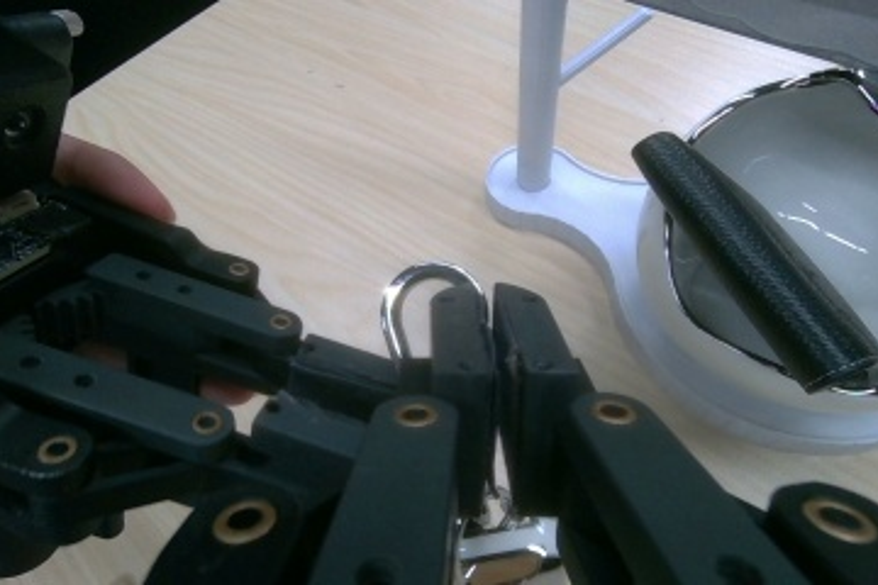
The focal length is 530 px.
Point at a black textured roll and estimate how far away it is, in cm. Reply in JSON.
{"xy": [813, 330], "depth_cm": 14.8}
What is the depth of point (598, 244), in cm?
29.0
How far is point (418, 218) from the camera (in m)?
0.331
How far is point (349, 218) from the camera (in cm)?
33.6
